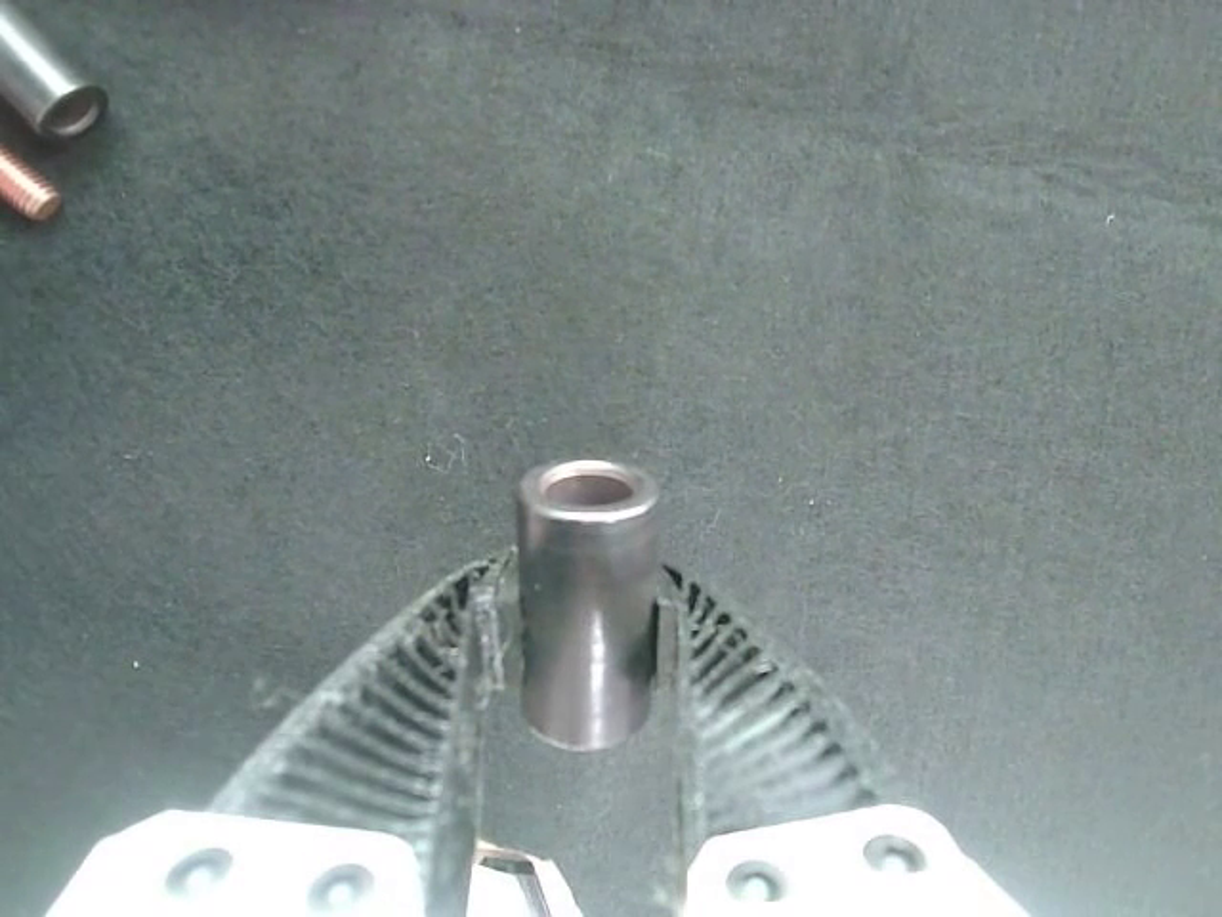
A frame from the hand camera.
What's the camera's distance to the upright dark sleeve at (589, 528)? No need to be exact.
Around 11 cm.

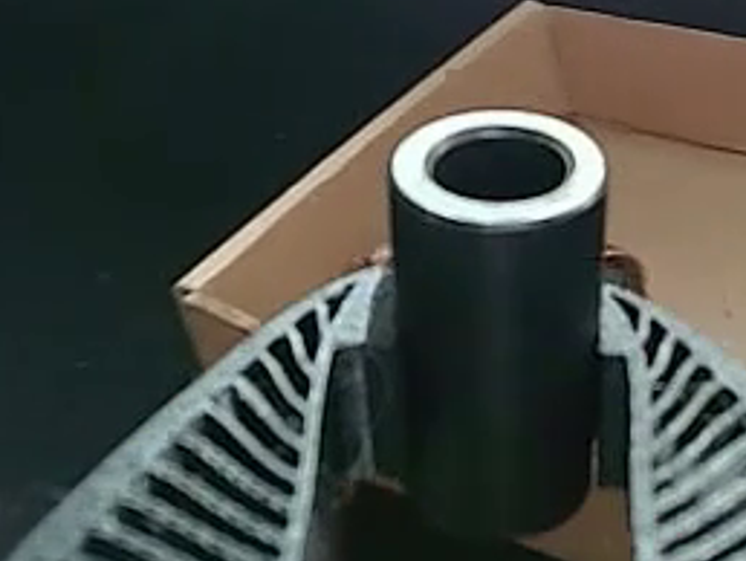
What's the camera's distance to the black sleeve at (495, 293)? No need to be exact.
Around 12 cm.

